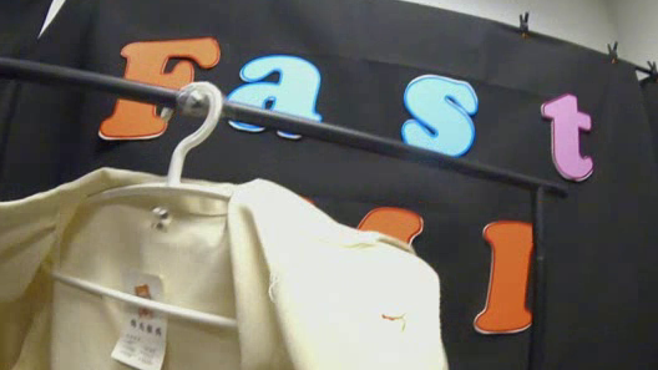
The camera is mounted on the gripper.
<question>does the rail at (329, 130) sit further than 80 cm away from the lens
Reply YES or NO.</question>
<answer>NO</answer>
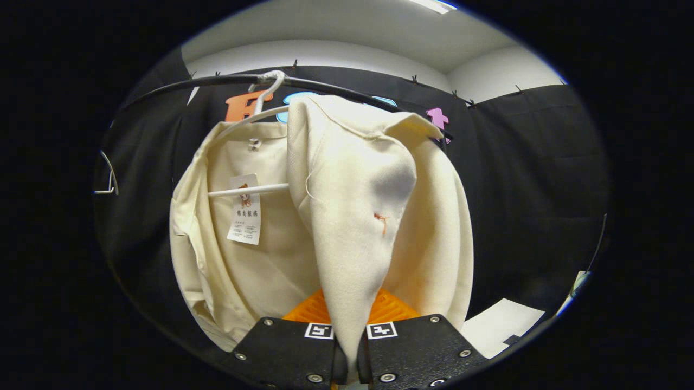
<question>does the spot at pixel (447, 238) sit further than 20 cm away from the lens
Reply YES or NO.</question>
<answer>NO</answer>
